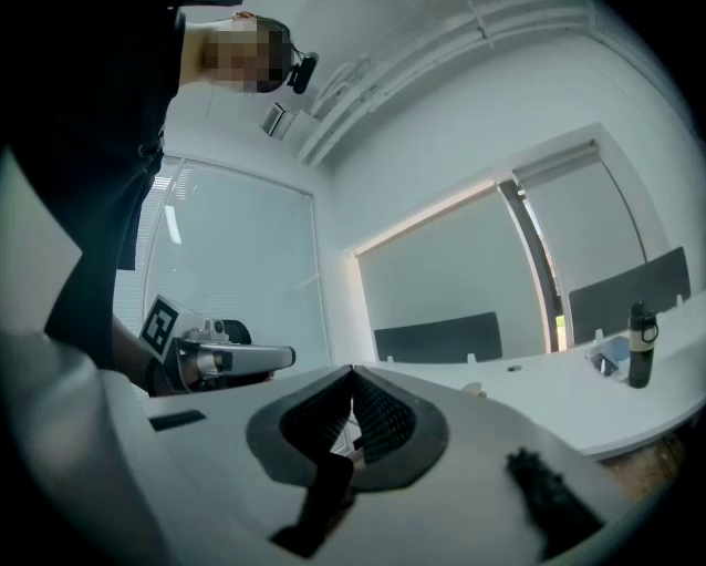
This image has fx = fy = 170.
Q: Who's closer to the camera, point (255, 286) or point (222, 288)? Answer in JSON.
A: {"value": "point (222, 288)"}
Q: Find how much deeper point (251, 233) is than point (501, 222) in this image. [meters] No need to be exact. Answer in JSON.
A: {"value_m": 0.30}
Q: Find the distance between point (218, 368) and the camera. [meters] No need to be exact. Answer in JSON.
A: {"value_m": 0.13}
Q: how far away is point (397, 266) from the camera in this shot
[meters] No need to be exact. Answer in JSON.
A: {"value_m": 1.28}
Q: Give the 3D distance separating point (218, 368) and point (488, 348). [meters] No need to be exact. Answer in JSON.
A: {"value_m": 0.99}
